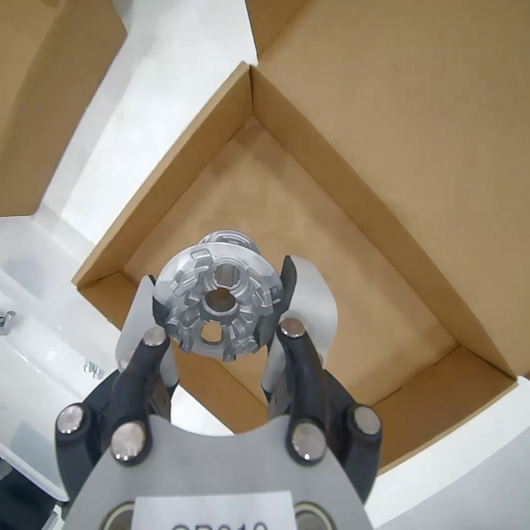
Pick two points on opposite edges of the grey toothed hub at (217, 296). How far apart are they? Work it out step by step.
True size ≈ 5.8 cm
Edge pixels: (182, 250), (258, 349)
Apparent size = √((258 − 182)² + (349 − 250)²) = 125 px
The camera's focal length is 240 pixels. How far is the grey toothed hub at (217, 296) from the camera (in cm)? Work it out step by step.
Depth = focal length × true size / apparent size = 240 × 5.8 / 125 = 11.1 cm
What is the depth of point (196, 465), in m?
0.05
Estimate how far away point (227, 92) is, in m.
0.15
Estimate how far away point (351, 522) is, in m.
0.04
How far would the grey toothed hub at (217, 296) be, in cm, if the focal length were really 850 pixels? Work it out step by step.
Depth = focal length × true size / apparent size = 850 × 5.8 / 125 = 39.4 cm
